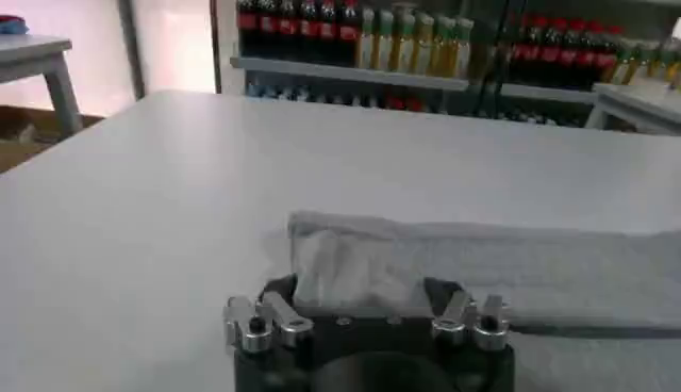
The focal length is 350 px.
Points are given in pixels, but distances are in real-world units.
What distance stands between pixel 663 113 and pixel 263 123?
1.079 metres

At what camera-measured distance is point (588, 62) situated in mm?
1311

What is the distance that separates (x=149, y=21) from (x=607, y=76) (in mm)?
2098

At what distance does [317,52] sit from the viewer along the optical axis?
4.233ft

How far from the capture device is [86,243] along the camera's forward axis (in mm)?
245

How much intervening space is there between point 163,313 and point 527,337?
21.4 cm

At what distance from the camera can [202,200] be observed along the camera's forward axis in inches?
12.08

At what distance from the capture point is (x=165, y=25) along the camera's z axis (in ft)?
5.863

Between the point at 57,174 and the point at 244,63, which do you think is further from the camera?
the point at 244,63

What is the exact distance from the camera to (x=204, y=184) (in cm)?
33.1

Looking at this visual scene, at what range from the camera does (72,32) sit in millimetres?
1799

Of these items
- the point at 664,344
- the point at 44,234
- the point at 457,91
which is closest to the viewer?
the point at 664,344

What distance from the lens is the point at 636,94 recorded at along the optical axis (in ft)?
3.498

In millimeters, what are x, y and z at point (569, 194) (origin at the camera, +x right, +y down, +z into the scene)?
(258, -7, 395)

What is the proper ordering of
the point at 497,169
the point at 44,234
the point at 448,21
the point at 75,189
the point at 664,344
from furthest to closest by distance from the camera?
1. the point at 448,21
2. the point at 497,169
3. the point at 75,189
4. the point at 44,234
5. the point at 664,344

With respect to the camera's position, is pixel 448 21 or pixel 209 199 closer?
pixel 209 199

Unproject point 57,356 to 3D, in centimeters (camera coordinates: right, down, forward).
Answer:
(-14.1, 7.7, 17.3)

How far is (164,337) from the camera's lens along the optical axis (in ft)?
0.617

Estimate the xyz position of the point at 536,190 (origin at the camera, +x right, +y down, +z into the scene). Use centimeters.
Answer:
(22.0, -1.2, 39.4)

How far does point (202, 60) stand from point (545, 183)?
75.14 inches

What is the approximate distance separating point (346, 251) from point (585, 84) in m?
1.539

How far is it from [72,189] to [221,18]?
3.535 feet

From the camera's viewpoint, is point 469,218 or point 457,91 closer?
point 469,218
